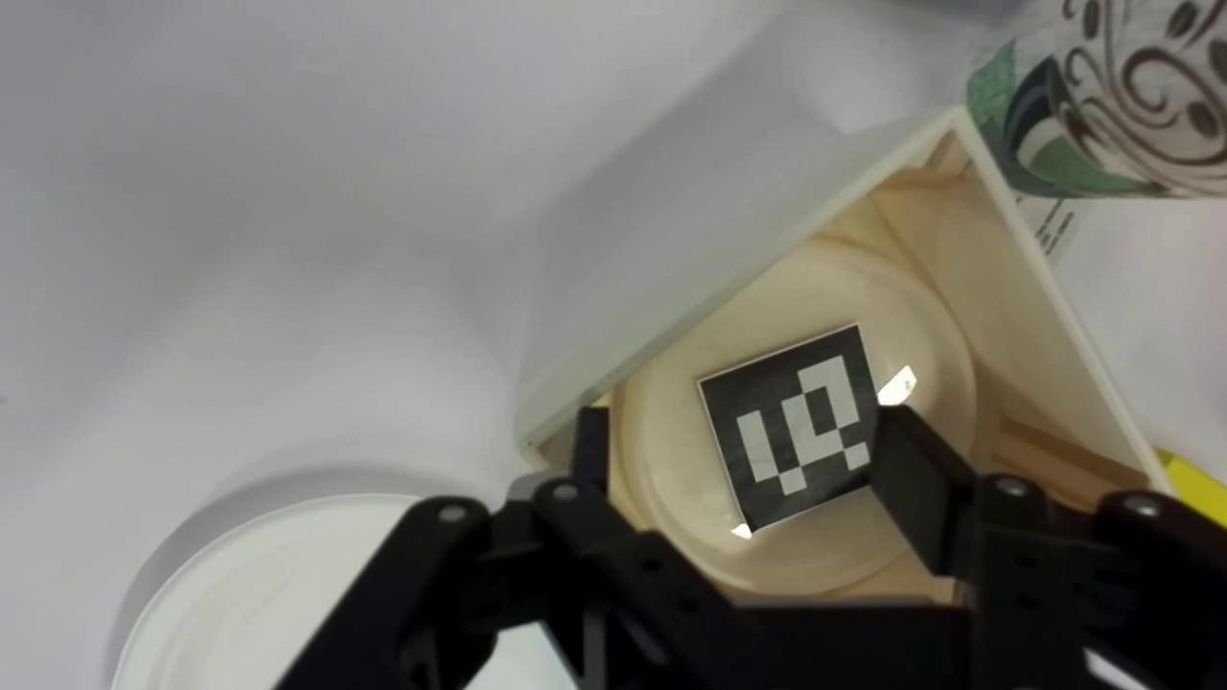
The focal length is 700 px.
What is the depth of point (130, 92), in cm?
19.4
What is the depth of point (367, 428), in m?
0.223
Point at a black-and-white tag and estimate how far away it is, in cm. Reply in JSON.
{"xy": [790, 403], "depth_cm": 23.7}
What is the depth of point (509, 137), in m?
0.212
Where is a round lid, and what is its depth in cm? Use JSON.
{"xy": [832, 288], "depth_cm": 23.1}
